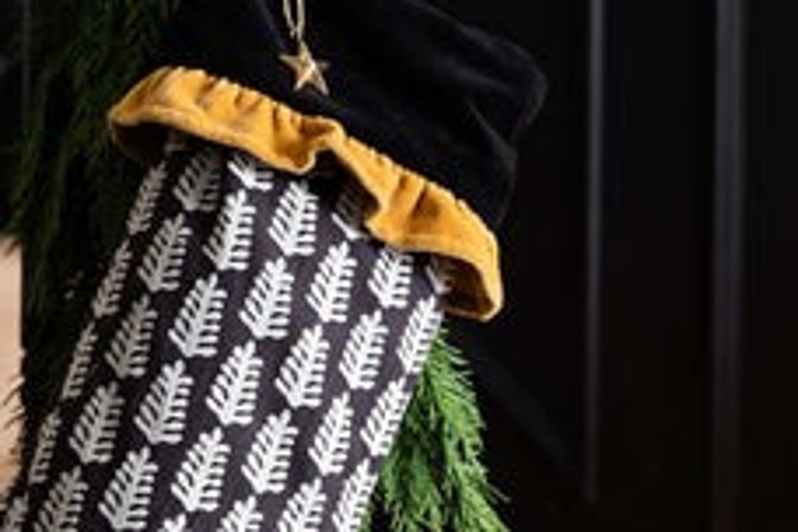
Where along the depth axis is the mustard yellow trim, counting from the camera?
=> About 1.33m.
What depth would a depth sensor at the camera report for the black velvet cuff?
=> Estimated at 1.38m.
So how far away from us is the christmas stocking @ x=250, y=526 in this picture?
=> About 1.32m.
